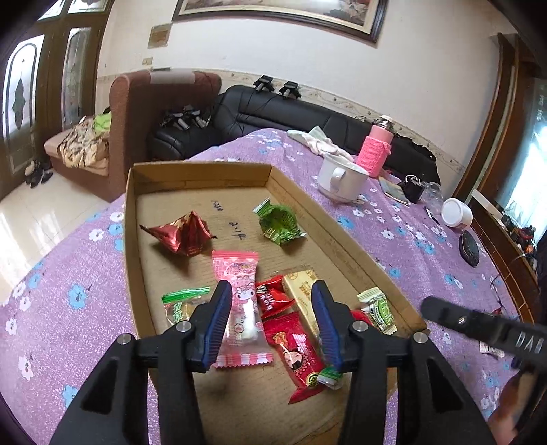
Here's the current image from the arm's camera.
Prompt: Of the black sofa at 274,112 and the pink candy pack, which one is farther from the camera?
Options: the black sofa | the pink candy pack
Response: the black sofa

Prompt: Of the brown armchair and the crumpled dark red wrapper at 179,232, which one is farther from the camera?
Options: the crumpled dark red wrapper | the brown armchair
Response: the brown armchair

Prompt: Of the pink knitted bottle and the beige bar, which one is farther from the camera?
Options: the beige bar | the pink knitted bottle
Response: the pink knitted bottle

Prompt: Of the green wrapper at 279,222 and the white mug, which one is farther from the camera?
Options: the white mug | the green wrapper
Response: the white mug

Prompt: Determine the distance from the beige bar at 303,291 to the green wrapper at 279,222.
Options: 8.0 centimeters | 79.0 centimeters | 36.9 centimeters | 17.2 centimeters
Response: 8.0 centimeters

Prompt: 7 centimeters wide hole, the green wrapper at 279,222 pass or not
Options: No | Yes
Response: Yes

